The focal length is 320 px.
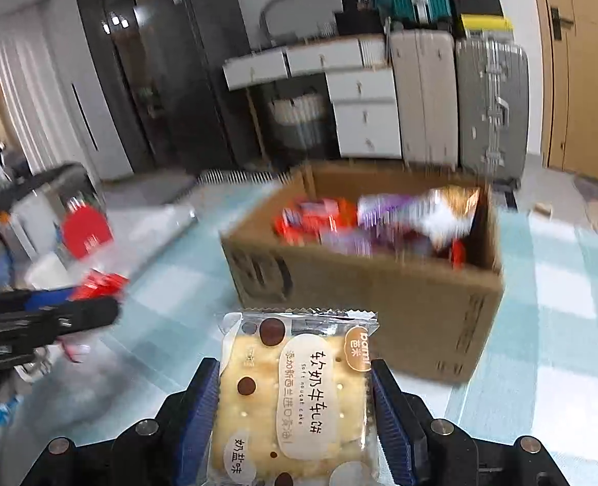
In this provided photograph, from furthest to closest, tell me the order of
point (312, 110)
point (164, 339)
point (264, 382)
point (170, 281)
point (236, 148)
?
point (236, 148) > point (312, 110) > point (170, 281) > point (164, 339) > point (264, 382)

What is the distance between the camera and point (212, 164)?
238.7cm

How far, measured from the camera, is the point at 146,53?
1961 millimetres

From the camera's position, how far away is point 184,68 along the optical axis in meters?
1.922

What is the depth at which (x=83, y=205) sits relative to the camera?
75.1cm

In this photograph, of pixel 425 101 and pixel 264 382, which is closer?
pixel 264 382

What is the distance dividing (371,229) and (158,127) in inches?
107.50

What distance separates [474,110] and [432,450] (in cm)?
172.1

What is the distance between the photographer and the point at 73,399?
257 mm

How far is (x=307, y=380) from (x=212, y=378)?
33 mm

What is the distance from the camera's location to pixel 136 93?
229.0 centimetres

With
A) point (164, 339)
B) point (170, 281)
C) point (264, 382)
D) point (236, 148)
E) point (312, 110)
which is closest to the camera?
point (264, 382)

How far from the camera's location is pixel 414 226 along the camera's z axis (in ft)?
0.735

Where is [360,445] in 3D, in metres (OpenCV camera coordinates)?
(0.022, 0.067, 0.088)

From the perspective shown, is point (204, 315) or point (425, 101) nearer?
point (204, 315)

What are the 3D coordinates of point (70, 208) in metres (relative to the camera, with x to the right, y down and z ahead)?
(-0.651, -0.123, 0.730)

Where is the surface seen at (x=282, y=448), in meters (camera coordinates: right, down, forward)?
(-0.005, 0.066, 0.087)

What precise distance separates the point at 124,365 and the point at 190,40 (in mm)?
2194

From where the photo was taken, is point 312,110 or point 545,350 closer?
point 545,350

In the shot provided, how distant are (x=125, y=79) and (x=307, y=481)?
307.4cm

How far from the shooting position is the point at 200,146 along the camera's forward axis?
231.4 centimetres

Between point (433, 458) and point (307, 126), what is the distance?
2024 millimetres

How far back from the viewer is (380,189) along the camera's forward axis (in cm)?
32.7
